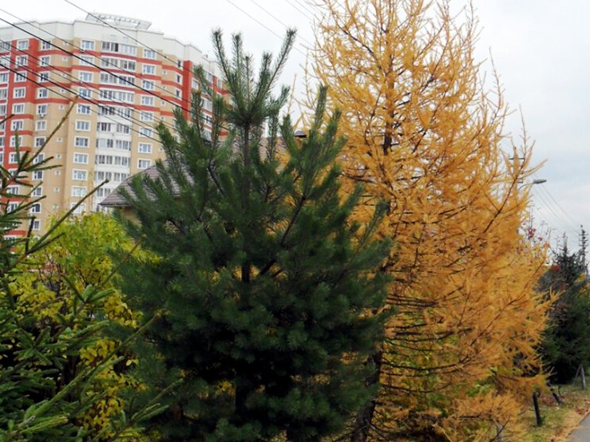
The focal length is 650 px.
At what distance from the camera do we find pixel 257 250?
5570 mm

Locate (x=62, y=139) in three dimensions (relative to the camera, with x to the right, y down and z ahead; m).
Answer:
(-20.33, -7.18, 57.46)

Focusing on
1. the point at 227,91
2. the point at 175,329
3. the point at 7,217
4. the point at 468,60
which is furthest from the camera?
the point at 468,60

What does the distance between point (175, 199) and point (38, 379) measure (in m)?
3.10

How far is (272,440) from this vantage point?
5.58 m

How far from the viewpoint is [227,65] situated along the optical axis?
6339mm

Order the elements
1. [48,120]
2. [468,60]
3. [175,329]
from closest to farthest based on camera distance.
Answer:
[175,329], [468,60], [48,120]

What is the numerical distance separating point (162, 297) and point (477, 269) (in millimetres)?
3646

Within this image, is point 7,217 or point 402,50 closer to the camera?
point 7,217

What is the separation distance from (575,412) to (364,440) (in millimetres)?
11667

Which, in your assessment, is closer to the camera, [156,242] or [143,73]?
[156,242]

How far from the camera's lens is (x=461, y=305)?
723 cm

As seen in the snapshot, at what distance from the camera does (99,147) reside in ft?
192

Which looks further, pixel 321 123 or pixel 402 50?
pixel 402 50

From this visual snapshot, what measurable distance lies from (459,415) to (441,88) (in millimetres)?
3861

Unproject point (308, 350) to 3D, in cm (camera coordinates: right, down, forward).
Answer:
(11, 106, 530)

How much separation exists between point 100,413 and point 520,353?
887 centimetres

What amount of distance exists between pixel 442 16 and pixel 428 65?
2.23 feet

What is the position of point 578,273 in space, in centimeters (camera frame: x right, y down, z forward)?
(915, 169, 2049)

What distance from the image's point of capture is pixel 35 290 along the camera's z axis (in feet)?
25.5

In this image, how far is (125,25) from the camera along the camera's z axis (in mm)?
54469

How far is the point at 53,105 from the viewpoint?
5542 cm

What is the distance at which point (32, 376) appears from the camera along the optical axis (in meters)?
2.79
